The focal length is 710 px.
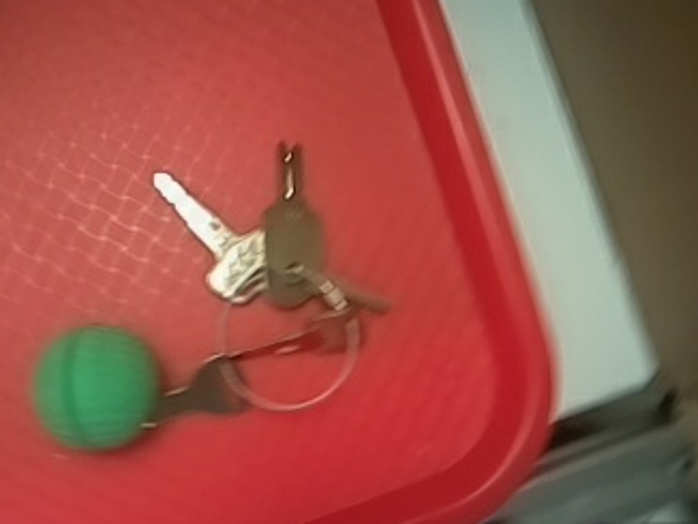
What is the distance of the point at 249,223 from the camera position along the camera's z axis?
26.1 cm

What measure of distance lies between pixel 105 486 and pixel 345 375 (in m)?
0.10

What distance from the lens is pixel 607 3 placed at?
0.26 metres

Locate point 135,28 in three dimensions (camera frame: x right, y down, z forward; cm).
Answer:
(-7.8, -8.7, 26.1)

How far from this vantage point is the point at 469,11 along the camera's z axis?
0.960 ft

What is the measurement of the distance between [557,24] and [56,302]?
0.21 m

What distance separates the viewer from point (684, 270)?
0.26 metres

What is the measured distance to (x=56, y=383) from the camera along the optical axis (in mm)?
210

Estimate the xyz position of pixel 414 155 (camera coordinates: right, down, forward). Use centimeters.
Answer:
(2.5, -4.1, 27.8)

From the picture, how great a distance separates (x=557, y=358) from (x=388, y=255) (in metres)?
0.08

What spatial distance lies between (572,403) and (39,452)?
0.20 meters

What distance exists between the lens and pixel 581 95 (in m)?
0.29

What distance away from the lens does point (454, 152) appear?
0.894 feet

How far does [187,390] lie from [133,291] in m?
0.04

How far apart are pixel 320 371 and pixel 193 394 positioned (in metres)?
0.05

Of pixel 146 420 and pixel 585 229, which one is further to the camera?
pixel 585 229

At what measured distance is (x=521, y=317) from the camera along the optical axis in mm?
267

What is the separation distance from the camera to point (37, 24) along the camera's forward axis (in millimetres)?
254

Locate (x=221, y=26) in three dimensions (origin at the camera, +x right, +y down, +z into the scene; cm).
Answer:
(-4.7, -8.8, 26.8)
